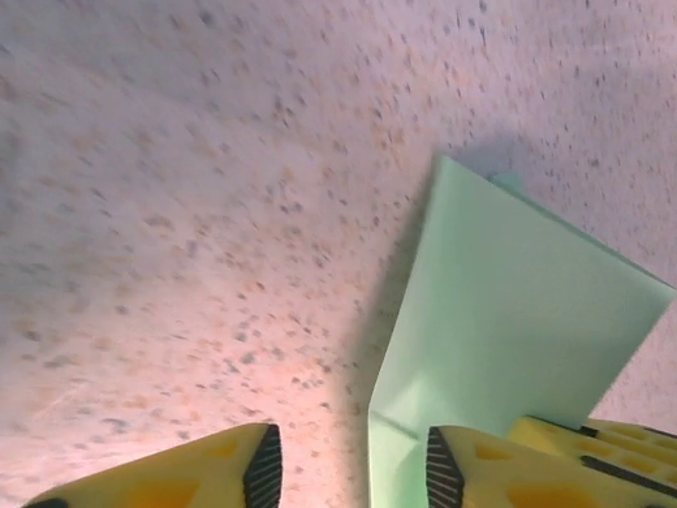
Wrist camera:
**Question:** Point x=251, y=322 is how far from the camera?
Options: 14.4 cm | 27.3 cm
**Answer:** 14.4 cm

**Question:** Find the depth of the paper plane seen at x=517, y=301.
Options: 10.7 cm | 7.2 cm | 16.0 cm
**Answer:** 16.0 cm

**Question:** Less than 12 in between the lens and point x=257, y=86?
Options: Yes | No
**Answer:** Yes

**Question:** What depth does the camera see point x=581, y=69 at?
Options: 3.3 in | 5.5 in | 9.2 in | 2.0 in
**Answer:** 9.2 in

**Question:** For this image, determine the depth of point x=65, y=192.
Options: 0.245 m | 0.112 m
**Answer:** 0.112 m

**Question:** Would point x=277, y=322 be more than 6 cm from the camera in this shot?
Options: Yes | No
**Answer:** Yes

